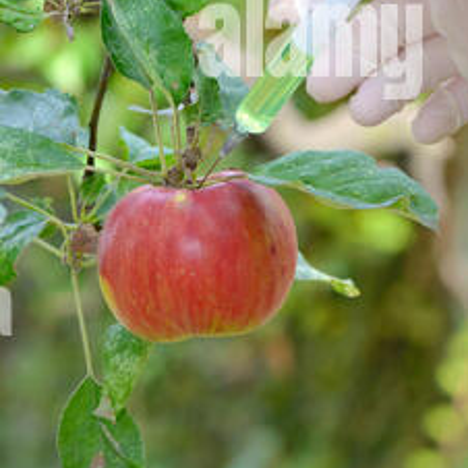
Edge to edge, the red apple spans 7.1 cm.
